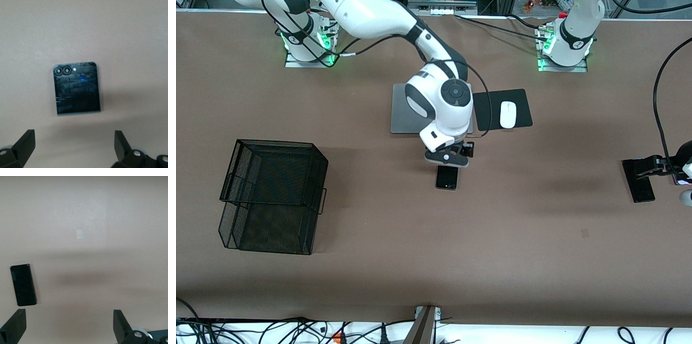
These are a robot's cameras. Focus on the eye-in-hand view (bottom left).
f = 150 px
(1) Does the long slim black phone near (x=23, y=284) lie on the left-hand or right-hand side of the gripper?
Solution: left
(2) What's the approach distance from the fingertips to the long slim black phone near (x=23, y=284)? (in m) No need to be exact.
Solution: about 0.38 metres
